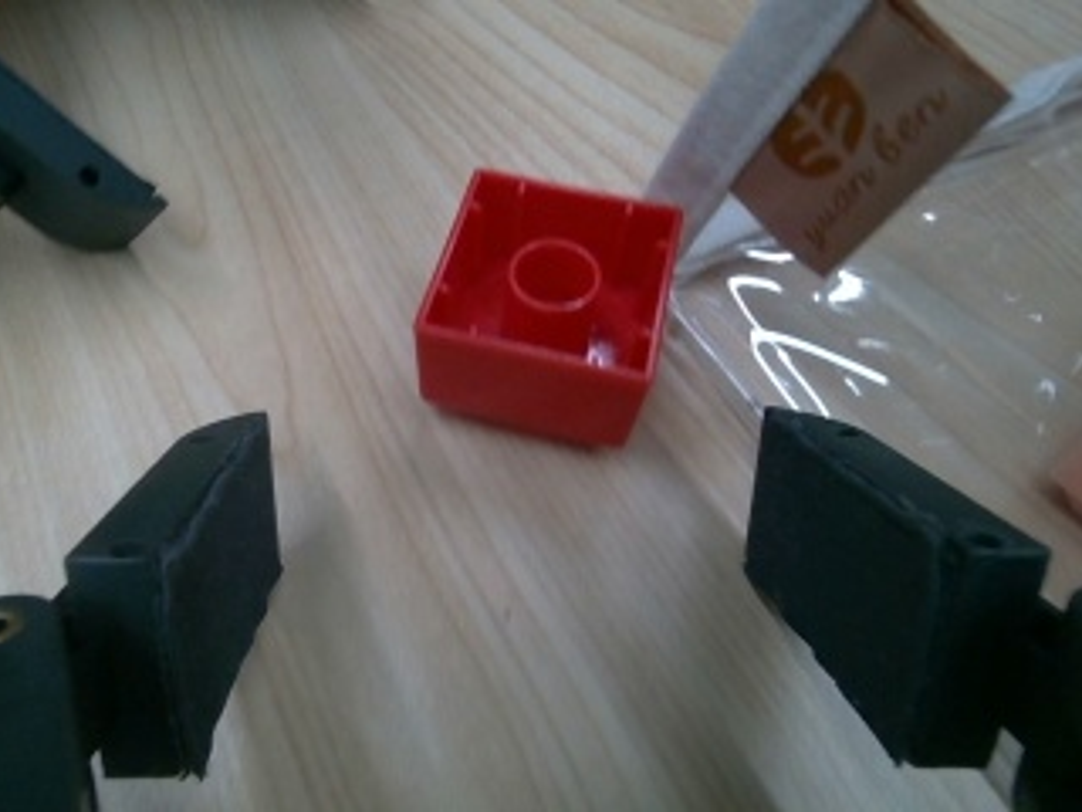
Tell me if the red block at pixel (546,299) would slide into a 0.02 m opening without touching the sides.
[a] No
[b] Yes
a

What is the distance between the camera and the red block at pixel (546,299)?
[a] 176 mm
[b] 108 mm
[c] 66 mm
b

